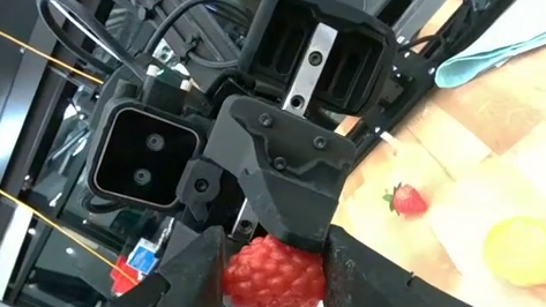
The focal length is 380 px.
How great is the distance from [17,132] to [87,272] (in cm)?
165.4

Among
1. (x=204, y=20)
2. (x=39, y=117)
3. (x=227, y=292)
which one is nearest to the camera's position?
(x=227, y=292)

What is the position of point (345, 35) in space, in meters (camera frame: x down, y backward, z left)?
(-0.052, -0.171, -0.031)

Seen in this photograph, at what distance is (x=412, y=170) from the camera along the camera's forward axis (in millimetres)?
489

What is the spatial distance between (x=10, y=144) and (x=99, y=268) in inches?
61.20

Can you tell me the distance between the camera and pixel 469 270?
0.338 metres

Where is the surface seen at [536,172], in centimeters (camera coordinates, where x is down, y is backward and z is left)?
(1.7, -34.2, -22.6)

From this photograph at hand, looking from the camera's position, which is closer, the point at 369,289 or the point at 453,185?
the point at 369,289

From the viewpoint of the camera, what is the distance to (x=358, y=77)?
17.7 centimetres

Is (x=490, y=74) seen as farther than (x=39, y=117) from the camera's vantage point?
No

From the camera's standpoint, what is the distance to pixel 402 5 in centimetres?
78.7

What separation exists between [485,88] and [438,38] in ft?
0.447

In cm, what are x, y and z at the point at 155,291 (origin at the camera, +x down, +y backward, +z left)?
(2.4, -6.3, 2.1)

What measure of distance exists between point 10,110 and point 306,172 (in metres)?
3.927

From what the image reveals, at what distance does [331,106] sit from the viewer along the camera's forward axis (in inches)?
7.09

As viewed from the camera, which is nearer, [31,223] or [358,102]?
[358,102]

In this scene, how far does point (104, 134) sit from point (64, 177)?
3987mm

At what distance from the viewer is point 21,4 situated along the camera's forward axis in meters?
2.943

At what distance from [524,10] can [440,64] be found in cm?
10.4

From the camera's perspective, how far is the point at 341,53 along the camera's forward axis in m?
0.175

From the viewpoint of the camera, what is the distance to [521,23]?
465 millimetres

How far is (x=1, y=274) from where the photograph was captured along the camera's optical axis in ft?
12.049

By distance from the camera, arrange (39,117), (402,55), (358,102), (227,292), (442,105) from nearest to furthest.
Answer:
1. (227,292)
2. (358,102)
3. (442,105)
4. (402,55)
5. (39,117)
